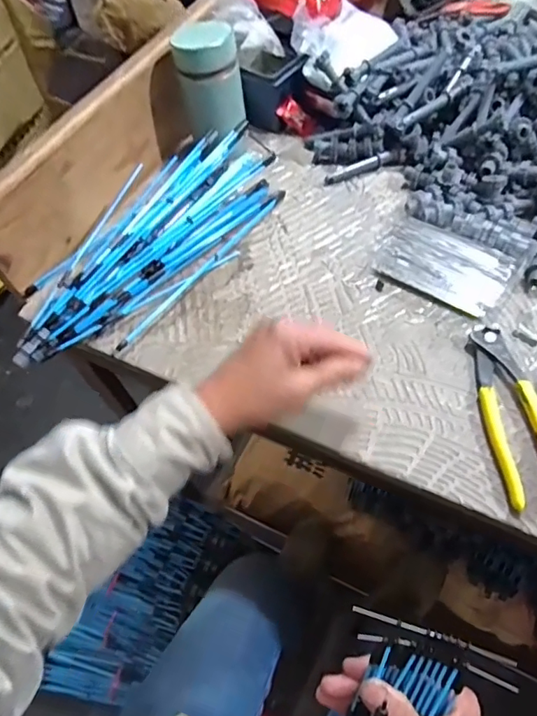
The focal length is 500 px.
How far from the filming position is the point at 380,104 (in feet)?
1.936

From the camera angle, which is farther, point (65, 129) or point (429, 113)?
point (429, 113)

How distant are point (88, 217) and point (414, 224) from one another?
0.342 metres

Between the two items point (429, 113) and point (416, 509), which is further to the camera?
point (416, 509)

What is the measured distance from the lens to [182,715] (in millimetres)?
451

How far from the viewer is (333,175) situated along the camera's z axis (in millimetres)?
590

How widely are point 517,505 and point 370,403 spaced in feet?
0.467

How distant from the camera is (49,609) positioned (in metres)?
0.294

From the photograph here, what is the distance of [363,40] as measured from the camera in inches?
24.96

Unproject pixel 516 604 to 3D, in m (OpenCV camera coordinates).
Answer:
(0.429, 0.426, 0.787)

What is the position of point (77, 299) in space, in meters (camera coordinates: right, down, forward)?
(-0.168, -0.048, 0.473)

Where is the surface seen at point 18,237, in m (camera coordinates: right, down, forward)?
(-0.229, -0.107, 0.507)

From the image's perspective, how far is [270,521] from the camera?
95.7 centimetres

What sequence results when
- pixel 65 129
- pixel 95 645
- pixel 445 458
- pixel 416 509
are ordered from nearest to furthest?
pixel 445 458 < pixel 65 129 < pixel 416 509 < pixel 95 645

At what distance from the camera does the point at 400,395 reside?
42.7cm

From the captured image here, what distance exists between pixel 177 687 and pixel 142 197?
19.63 inches

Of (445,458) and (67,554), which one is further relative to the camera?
(445,458)

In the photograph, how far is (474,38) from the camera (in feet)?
1.984

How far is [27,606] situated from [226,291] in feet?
1.064

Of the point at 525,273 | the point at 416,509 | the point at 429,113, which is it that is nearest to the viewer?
the point at 525,273

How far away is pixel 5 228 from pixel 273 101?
13.21 inches

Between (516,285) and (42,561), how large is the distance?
0.454 m

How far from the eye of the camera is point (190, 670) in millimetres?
490
